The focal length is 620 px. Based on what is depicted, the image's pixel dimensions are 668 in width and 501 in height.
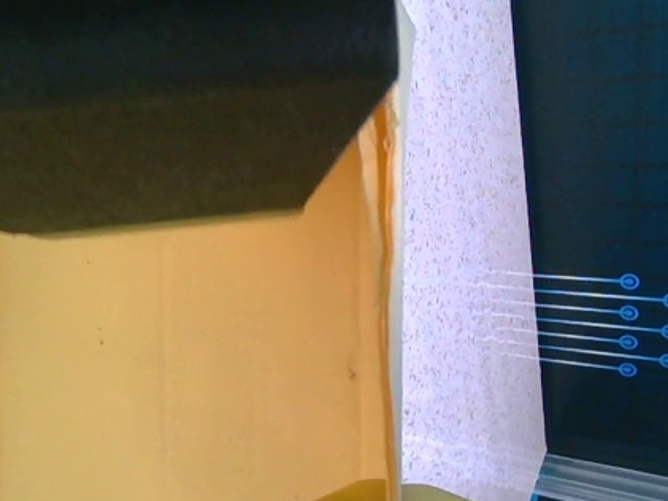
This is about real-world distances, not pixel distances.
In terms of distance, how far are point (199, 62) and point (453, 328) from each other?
38.1cm

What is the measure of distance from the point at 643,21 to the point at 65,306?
0.459 metres

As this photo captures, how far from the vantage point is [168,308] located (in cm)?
16.0

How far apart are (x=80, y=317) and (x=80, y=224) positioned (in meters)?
0.088

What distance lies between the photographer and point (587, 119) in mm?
509

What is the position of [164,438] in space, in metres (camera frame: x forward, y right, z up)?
(0.163, -0.044, -0.049)

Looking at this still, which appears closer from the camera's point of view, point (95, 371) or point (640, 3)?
point (95, 371)

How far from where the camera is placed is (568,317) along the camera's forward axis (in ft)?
2.025

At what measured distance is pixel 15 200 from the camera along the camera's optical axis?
0.068 m

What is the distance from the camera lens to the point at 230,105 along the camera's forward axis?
5.1 centimetres

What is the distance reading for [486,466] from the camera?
19.62 inches

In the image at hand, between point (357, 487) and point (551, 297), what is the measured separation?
0.572 m

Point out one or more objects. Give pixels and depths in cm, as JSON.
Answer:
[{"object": "paper box", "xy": [181, 422], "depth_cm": 16.3}]

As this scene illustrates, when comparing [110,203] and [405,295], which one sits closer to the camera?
[110,203]

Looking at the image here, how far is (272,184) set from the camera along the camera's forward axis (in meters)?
0.069

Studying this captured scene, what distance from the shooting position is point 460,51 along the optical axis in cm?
39.0

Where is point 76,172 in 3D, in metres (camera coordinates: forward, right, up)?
(0.061, -0.024, 0.007)

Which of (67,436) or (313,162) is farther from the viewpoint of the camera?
(67,436)
